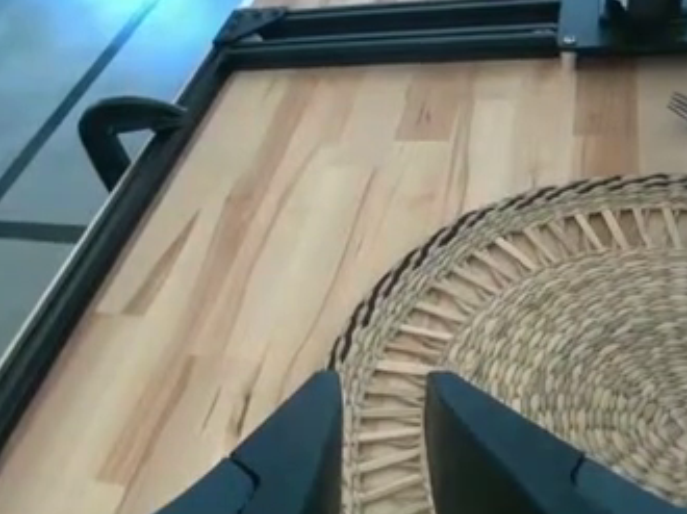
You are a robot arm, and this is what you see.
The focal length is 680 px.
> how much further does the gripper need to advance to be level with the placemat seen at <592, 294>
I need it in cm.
26.8 centimeters.
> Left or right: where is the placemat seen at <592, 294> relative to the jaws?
Right.
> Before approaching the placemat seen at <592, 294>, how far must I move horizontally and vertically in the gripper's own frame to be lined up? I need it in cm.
Right 14.3 centimeters, down 8.0 centimeters.
